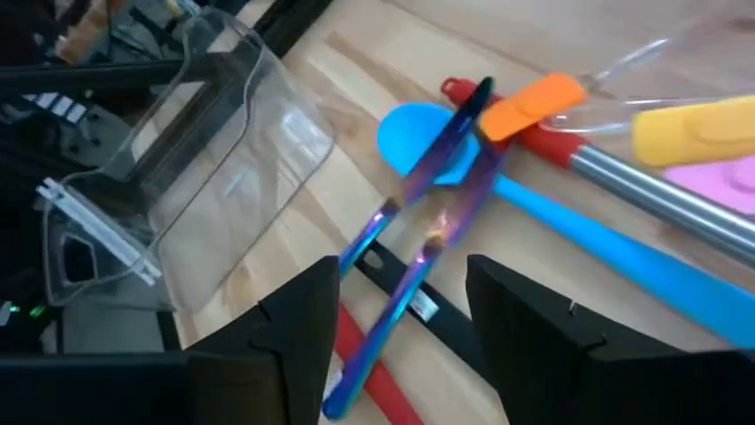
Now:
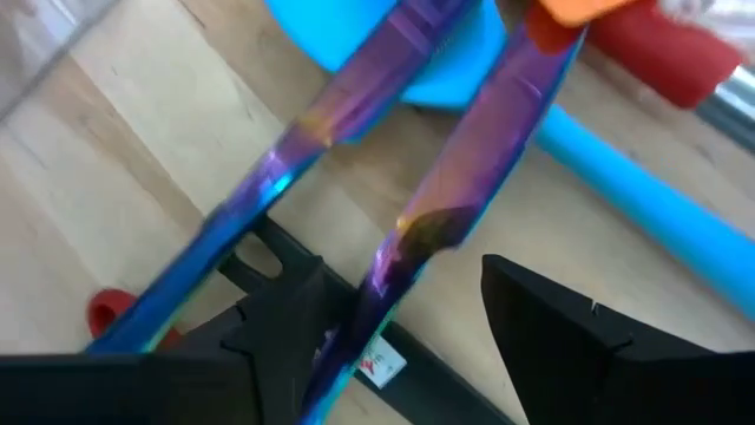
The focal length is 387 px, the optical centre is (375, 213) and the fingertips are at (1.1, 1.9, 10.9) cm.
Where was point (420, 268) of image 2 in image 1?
[436, 259]
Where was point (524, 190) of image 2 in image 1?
[499, 220]
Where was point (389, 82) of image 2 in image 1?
[428, 176]
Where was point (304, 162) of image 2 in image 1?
[392, 215]
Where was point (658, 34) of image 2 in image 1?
[546, 138]
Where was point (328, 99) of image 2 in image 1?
[402, 187]
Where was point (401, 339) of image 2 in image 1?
[433, 293]
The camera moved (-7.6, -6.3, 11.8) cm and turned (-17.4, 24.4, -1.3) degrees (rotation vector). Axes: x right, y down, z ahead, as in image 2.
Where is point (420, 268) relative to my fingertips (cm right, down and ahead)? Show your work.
In image 1: (436, 259)
Lens distortion: small
Without the rotation = (436, 259) rotated by (17.4, -24.4, 1.3) degrees = (267, 138)
Parallax in x = 267 - 420 = -153 px
Pixels from centre = 267 - 375 = -108 px
Depth = (focal length * move right - pixels from centre * move ahead) / parallax = (387 * (-7.6) - (-108) * 11.8) / (-153) = (-2941.2 - (-1274.4)) / (-153) = -1666.8 / (-153) = 10.9 cm
Right of the camera = (x - centre x) * depth / focal length = (420 - 375) * 10.9 / 387 = 1.3 cm
Down from the camera = (y - centre y) * depth / focal length = (268 - 213) * 10.9 / 387 = 1.5 cm
Offset = (right, down, depth) - fingertips = (1.3, 1.5, 10.9) - (1.1, 1.9, 10.9) = (0.2, -0.4, 0.0) cm
Would closing now pinch that exact spot? yes
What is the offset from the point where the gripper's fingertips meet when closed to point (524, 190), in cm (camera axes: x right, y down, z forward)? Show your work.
In image 1: (499, 220)
Lens distortion: small
Without the rotation = (499, 220) rotated by (17.4, -24.4, 1.3) degrees = (331, 101)
Parallax in x = 331 - 524 = -193 px
Pixels from centre = 331 - 375 = -44 px
Depth = (focal length * move right - pixels from centre * move ahead) / parallax = (387 * (-7.6) - (-44) * 11.8) / (-193) = (-2941.2 - (-519.2)) / (-193) = -2422 / (-193) = 12.5 cm
Right of the camera = (x - centre x) * depth / focal length = (524 - 375) * 12.5 / 387 = 4.8 cm
Down from the camera = (y - centre y) * depth / focal length = (190 - 213) * 12.5 / 387 = -0.7 cm
Offset = (right, down, depth) - fingertips = (4.8, -0.7, 12.5) - (1.1, 1.9, 10.9) = (3.7, -2.6, 1.6) cm
Would closing now pinch that exact spot? no
